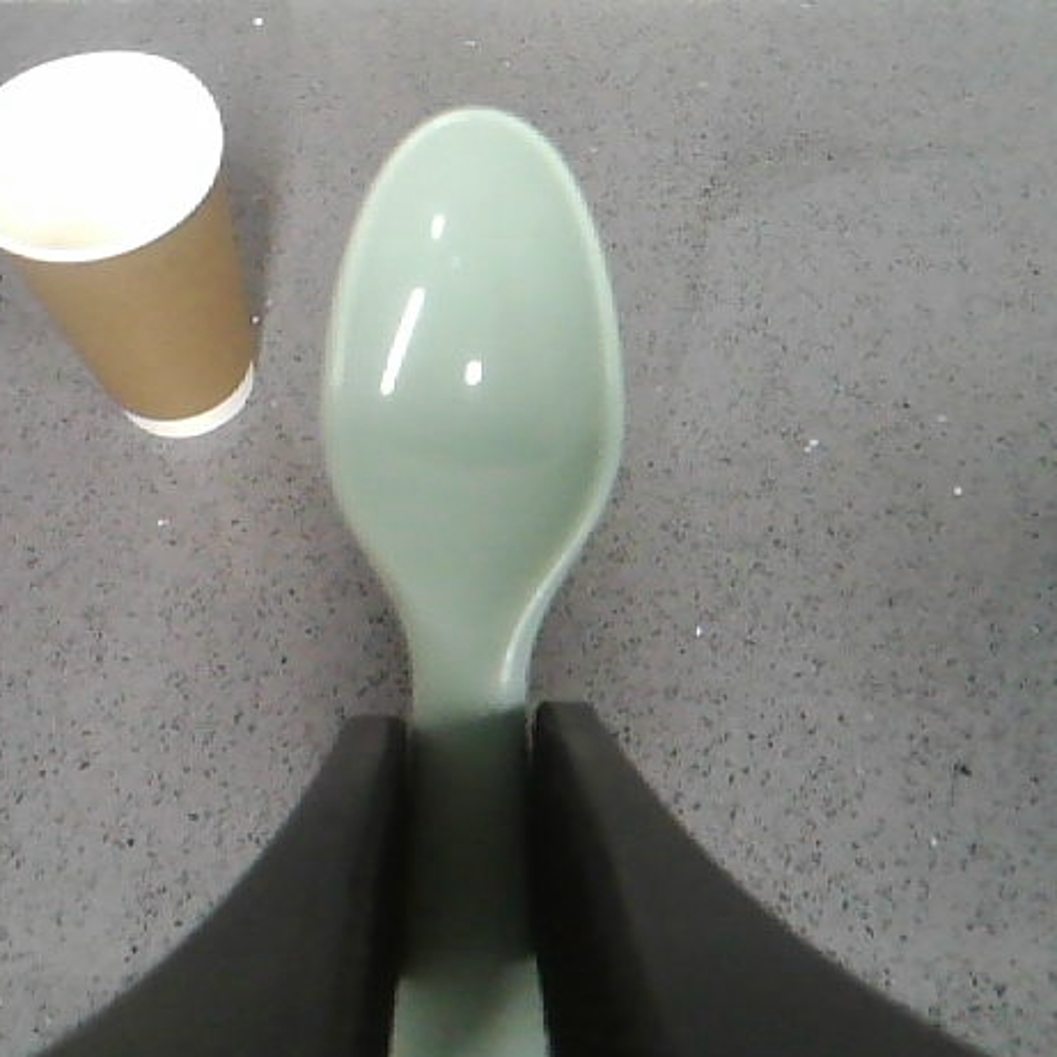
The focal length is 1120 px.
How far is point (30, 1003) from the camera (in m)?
0.367
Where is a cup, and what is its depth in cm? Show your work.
Position in the image: (83, 166)
Edges: (22, 77), (253, 358)
Size in pixels = √((253 − 22)² + (358 − 77)²) = 364 px
Physical size ≈ 13.0 cm
Depth = focal length × physical size / size in pixels = 1120 × 13.0 / 364 = 40.0 cm
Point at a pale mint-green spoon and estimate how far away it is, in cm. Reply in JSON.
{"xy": [471, 411], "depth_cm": 16.2}
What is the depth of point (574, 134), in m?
0.550
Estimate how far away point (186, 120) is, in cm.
39.8
